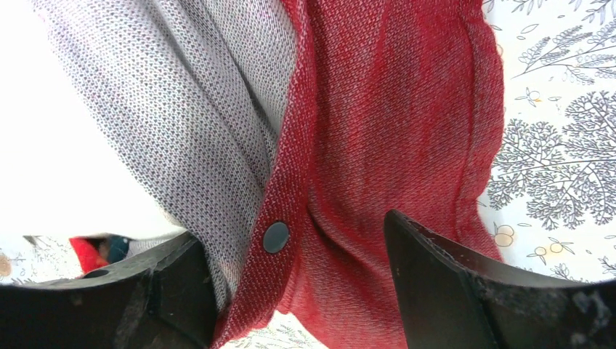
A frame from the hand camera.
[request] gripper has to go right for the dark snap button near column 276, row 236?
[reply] no
